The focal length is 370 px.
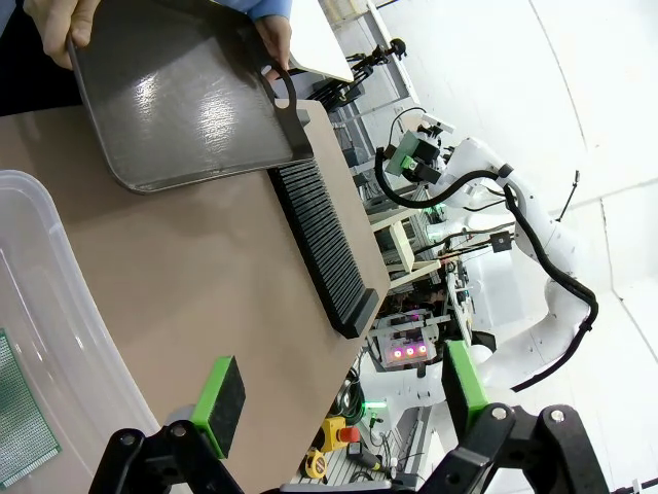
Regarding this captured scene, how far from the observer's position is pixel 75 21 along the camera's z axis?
22.2 centimetres

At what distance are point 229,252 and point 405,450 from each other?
110.4cm

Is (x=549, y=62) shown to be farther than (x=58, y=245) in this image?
Yes

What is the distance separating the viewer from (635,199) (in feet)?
10.864

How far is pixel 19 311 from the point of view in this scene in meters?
0.247

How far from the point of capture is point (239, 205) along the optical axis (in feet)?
1.926

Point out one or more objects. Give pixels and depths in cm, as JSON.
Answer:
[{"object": "box", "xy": [51, 308], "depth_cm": 25.2}, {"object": "rack", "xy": [322, 242], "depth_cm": 76.5}]

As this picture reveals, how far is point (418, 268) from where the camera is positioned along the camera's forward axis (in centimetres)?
229.7

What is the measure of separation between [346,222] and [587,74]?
394.3 centimetres

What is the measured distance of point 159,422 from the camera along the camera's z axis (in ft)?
1.155

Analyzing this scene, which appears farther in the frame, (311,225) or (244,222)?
(311,225)

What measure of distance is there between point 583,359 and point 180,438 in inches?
162.85

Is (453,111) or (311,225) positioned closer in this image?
(311,225)

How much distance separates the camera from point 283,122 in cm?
59.5

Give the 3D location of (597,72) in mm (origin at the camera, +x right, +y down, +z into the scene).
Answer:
(2946, -1968, 2973)

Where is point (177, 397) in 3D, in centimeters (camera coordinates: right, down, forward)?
(-17.5, 16.7, 38.4)

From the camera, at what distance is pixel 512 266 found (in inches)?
99.25

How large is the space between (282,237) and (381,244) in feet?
6.184
